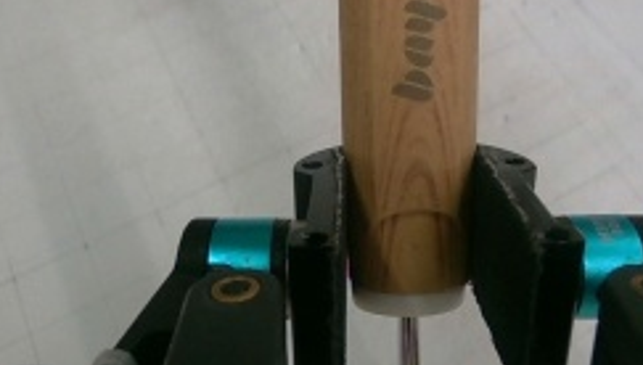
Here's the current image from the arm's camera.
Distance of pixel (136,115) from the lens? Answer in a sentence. The depth of pixel (136,115) is 206mm.
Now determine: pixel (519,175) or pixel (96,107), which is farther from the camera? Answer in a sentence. In terms of distance to the camera, between pixel (519,175) and pixel (96,107) the larger belongs to pixel (96,107).
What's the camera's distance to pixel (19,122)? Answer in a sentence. Pixel (19,122) sits 207mm from the camera.
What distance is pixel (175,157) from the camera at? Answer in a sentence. From the lens, pixel (175,157) is about 198mm away.
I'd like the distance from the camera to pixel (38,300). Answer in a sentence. In camera coordinates, pixel (38,300) has a depth of 181mm.
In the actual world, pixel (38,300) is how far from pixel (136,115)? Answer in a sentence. A string stretched from pixel (38,300) to pixel (136,115) would measure 68mm.
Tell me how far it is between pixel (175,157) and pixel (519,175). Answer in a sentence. The distance from pixel (175,157) to pixel (519,175) is 141mm.
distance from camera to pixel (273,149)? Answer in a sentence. In this image, the depth of pixel (273,149) is roughly 197mm.
